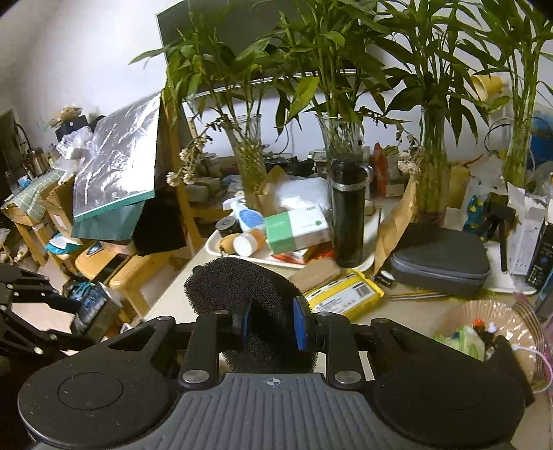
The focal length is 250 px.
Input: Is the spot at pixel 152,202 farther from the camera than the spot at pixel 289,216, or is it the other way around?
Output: the spot at pixel 152,202
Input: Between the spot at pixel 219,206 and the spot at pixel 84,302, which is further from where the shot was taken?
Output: the spot at pixel 219,206
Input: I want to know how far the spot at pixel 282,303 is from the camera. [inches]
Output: 5.3 inches
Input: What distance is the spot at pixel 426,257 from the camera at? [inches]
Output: 16.4 inches
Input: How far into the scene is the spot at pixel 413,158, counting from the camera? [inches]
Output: 15.5 inches
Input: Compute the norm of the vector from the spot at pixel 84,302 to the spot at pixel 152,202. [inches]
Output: 24.5 inches
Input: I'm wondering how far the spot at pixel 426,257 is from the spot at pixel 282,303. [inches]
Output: 15.5 inches
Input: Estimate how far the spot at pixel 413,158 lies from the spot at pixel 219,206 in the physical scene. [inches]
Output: 32.0 inches
